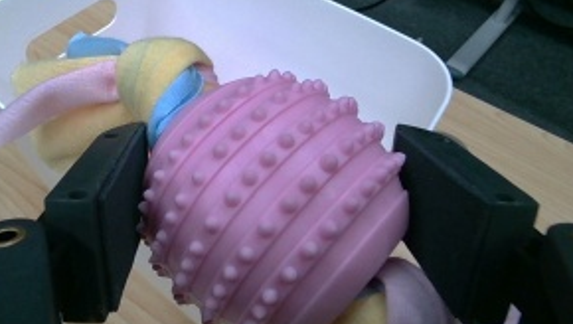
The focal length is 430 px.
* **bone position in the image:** no bone in this image
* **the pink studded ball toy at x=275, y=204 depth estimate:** 7.5 cm
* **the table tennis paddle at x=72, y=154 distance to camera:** not in the image
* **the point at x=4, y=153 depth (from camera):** 35.3 cm
